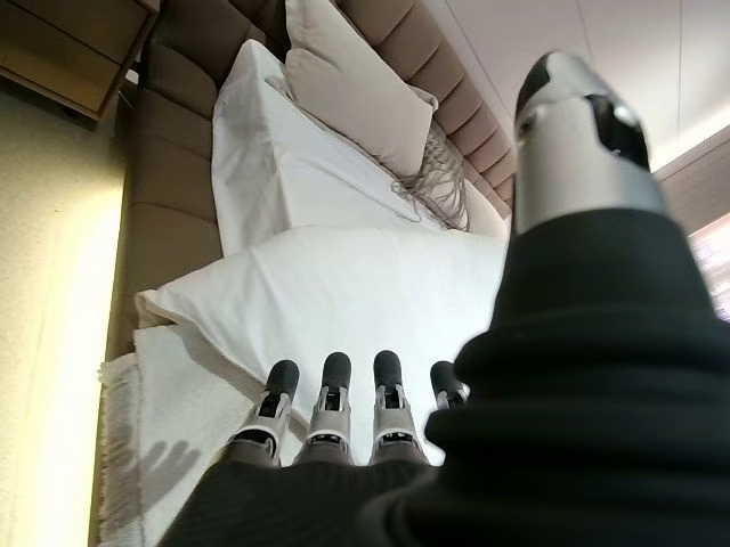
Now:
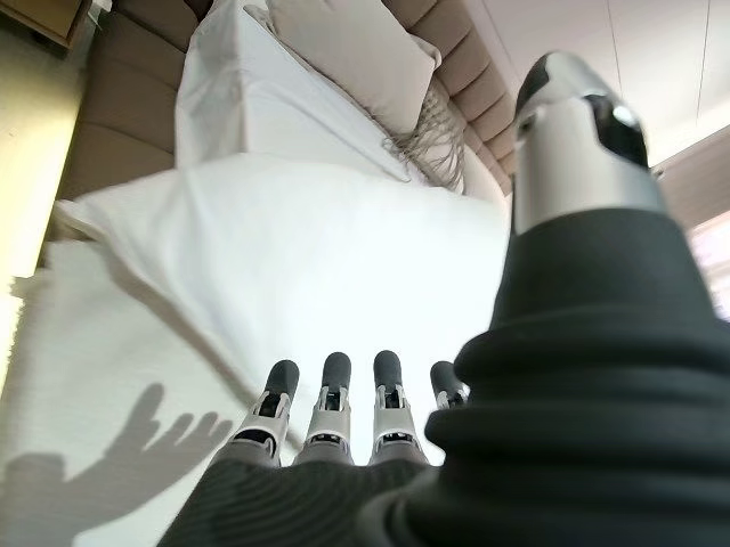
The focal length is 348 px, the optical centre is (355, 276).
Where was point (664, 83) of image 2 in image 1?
[644, 109]
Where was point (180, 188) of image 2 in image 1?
[248, 271]
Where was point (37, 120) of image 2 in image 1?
[78, 194]
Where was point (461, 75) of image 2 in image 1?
[456, 116]
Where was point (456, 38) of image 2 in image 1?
[451, 84]
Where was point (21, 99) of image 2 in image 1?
[62, 176]
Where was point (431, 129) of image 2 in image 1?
[435, 169]
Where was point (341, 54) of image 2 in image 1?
[352, 111]
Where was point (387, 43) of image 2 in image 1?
[391, 97]
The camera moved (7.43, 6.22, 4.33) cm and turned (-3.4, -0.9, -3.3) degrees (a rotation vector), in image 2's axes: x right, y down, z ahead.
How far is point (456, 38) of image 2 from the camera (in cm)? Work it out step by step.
In image 1: (451, 84)
Lens distortion: small
Without the rotation = (451, 84) rotated by (3.4, 0.9, 3.3) degrees = (472, 61)
Parallax in y = 61 - 38 = 23 px
Pixels from centre = 61 - 276 = -215 px
Depth = (focal length * move down - pixels from centre * move ahead) / parallax = (348 * 6.22 - (-215) * 4.33) / 23 = (2164.56 - (-930.95)) / 23 = 3095.51 / 23 = 134.6 cm
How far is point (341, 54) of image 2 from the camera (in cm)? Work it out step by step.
In image 1: (352, 111)
Lens distortion: small
Without the rotation = (352, 111) rotated by (3.4, 0.9, 3.3) degrees = (368, 85)
Parallax in y = 85 - 54 = 31 px
Pixels from centre = 85 - 276 = -191 px
Depth = (focal length * move down - pixels from centre * move ahead) / parallax = (348 * 6.22 - (-191) * 4.33) / 31 = (2164.56 - (-827.03)) / 31 = 2991.59 / 31 = 96.5 cm
